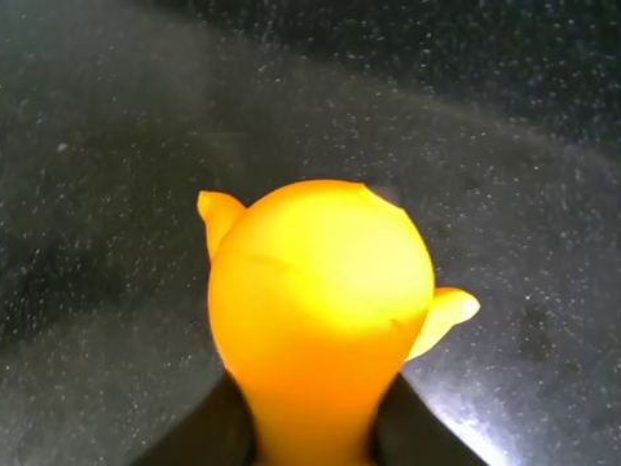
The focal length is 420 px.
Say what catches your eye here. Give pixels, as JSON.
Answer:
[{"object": "orange toy", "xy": [313, 298]}]

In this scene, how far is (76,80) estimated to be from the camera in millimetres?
216

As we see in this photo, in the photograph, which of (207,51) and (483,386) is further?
(207,51)

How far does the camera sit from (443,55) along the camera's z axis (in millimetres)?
214

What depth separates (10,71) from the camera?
0.713 feet

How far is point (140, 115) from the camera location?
21.3 cm

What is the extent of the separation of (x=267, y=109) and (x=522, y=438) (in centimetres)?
19.5

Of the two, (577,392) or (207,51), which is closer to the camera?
(577,392)

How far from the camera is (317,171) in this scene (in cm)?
20.8

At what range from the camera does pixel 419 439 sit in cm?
6.2

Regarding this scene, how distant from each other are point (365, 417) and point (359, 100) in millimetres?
173

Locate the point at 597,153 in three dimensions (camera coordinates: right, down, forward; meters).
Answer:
(0.136, -0.038, 0.207)

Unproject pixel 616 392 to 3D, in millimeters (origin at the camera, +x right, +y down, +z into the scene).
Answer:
(136, 71, 194)

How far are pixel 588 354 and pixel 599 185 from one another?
7.8 centimetres

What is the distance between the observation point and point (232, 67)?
0.216 m

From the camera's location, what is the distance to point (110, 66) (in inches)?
8.53

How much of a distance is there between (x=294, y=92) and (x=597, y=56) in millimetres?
149
